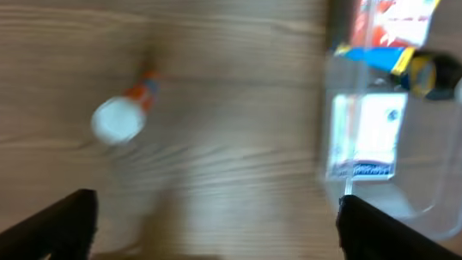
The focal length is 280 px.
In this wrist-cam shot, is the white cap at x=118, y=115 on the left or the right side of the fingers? Left
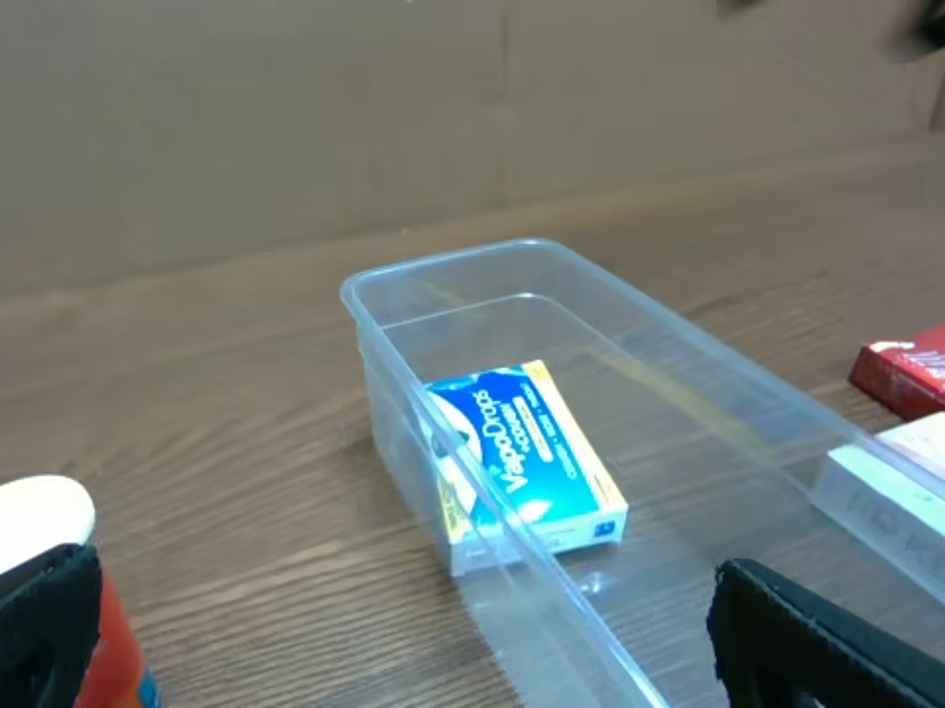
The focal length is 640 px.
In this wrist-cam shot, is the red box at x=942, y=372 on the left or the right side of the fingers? Right
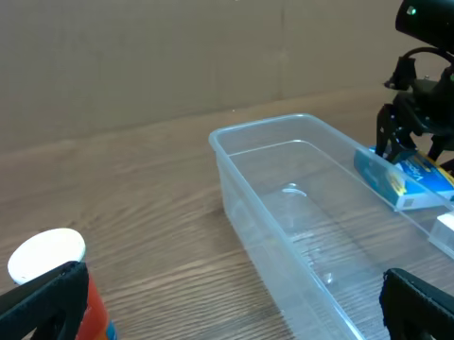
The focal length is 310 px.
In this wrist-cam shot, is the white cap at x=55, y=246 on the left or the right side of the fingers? Left
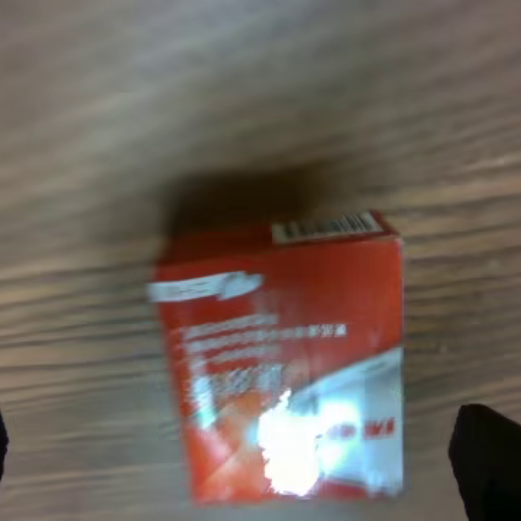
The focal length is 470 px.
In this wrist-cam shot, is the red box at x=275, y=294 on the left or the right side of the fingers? Right
